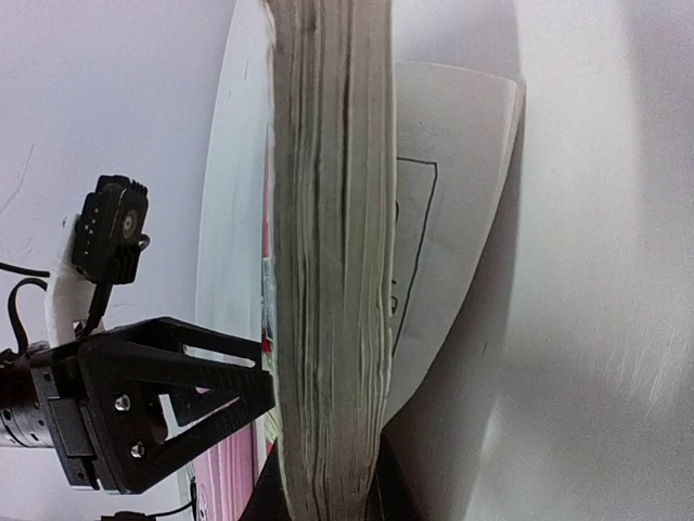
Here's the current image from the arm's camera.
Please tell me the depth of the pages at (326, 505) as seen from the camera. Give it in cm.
6.7 centimeters.
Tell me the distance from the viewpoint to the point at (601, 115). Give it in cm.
6.5 centimeters.
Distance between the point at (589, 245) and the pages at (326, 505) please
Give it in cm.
7.9 centimeters.
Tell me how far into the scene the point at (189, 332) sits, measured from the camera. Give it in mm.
203 millimeters.
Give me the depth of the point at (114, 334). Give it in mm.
156 millimeters.
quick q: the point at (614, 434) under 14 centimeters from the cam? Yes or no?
Yes.
